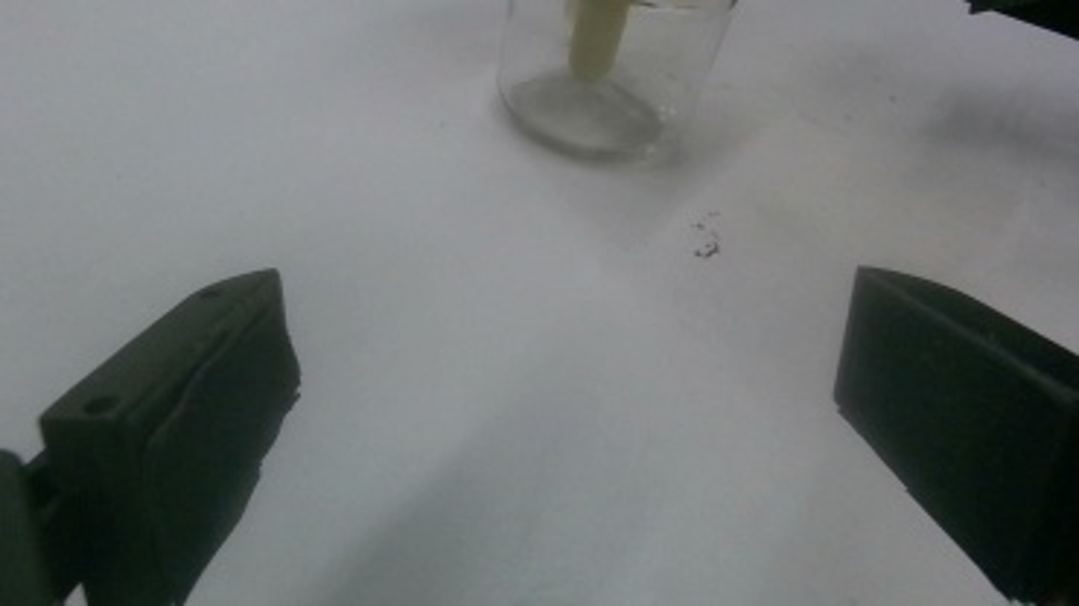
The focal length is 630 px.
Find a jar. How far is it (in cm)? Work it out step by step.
Position in the image: (619, 50)
Edges: (509, 8), (722, 40)
Span in pixels = sqrt((722 - 509)**2 + (40 - 8)**2) = 215 px
True span ~ 7.9 cm
Depth = focal length * true span / span in pixels = 630 * 7.9 / 215 = 23.1 cm
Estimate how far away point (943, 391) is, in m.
0.07
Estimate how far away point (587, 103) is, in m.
0.24
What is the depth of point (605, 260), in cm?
21.4
